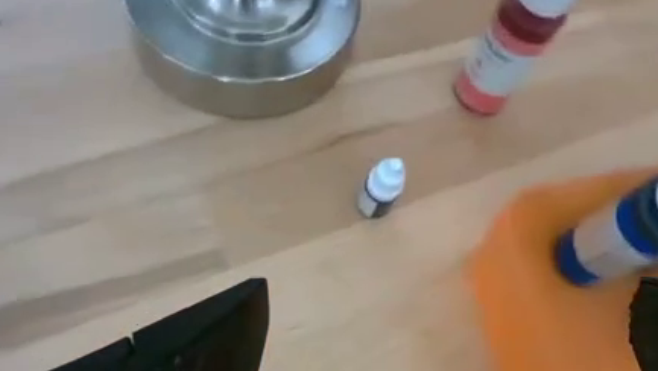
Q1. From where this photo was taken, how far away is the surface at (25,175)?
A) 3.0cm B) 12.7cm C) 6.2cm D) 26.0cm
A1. D

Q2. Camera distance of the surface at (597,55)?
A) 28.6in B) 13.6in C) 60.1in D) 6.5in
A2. B

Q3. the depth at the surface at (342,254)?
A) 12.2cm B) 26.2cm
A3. B

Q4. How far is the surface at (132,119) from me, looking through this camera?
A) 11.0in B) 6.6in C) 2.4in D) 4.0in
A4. A

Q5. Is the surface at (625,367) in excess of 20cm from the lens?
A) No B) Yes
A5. A

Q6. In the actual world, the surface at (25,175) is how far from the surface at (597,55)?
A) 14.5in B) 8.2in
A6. A

